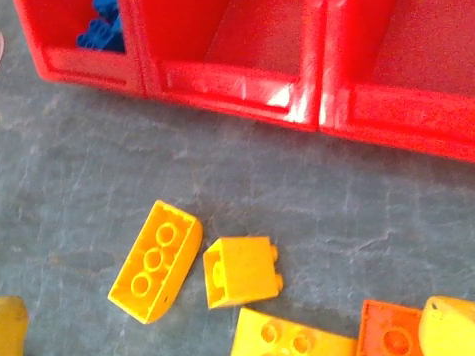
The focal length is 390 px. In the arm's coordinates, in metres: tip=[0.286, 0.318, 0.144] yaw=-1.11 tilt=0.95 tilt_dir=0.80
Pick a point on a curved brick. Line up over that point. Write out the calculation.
Curved brick: at (156, 260)
Spot straight below the gripper: (320, 330)
Error right in the picture ≈ -0.094 m
Error up in the picture ≈ 0.040 m
Picture right, in the arm's axes = (cos(yaw), sin(yaw)) = (cos(-1.11), sin(-1.11)) = (0.445, -0.896)
Picture up, in the arm's axes = (-sin(yaw), cos(yaw)) = (0.896, 0.445)
Move = error right × picture right + error up × picture up = -0.094 × (0.445, -0.896) + 0.040 × (0.896, 0.445) = (-0.006, 0.102) m
Target = tip + move = (0.286, 0.318) + (-0.006, 0.102) = (0.280, 0.420) m
Distance to move = √((-0.006)² + 0.102²) = 0.102 m
Lined up before the move (within 0.02 m)? 0.102 ≥ 0.02, so no
